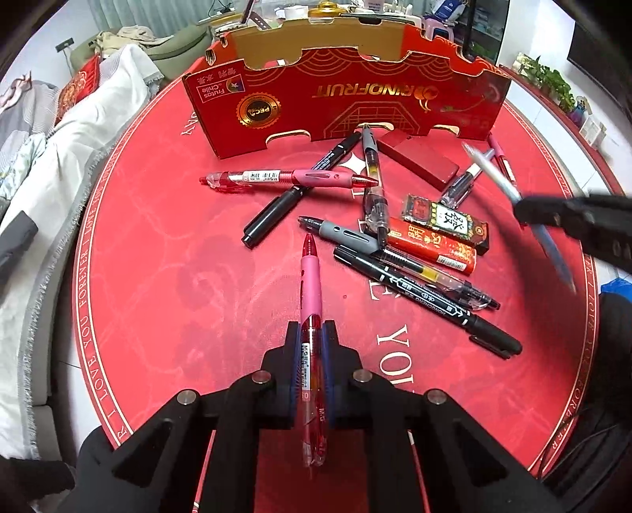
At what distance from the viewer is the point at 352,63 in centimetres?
12.3

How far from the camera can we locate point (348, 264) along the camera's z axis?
0.463 ft

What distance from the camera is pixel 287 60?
28.2 cm

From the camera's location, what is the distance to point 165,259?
0.504 ft

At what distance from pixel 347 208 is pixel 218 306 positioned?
4.10 inches

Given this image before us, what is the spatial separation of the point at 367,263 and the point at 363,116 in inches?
5.14

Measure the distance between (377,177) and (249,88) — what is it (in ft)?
0.370

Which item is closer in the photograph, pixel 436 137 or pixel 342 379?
pixel 342 379

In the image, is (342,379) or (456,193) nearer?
(342,379)

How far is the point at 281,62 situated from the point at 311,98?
0.815 feet

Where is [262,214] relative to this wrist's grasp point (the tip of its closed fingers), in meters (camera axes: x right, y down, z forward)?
(-0.030, -0.070, 0.020)

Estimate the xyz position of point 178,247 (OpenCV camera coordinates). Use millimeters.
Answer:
(-95, -16, 157)

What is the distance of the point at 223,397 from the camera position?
0.231 feet

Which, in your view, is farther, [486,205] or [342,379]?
[486,205]

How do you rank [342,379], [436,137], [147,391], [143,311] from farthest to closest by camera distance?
[436,137], [143,311], [147,391], [342,379]

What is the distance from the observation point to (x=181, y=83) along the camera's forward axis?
1.066 feet

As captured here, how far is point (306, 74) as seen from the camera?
0.131 metres

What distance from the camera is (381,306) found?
0.426 feet

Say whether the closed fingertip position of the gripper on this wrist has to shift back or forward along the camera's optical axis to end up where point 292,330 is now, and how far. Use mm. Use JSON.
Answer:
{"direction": "back", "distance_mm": 22}

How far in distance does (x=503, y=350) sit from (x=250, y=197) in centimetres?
20.0

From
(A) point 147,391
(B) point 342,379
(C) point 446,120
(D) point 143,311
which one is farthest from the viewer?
(C) point 446,120

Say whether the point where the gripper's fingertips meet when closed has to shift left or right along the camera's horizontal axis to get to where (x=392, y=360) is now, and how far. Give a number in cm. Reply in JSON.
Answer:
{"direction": "right", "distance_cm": 4.4}

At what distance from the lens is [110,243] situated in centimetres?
16.8

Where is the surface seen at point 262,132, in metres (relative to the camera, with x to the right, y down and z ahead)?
(-0.039, -0.113, 0.174)

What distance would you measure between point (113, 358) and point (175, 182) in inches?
6.26

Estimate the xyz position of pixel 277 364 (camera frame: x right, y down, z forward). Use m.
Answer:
(-0.012, 0.036, 0.087)

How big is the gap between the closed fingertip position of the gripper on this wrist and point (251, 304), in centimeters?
3.7
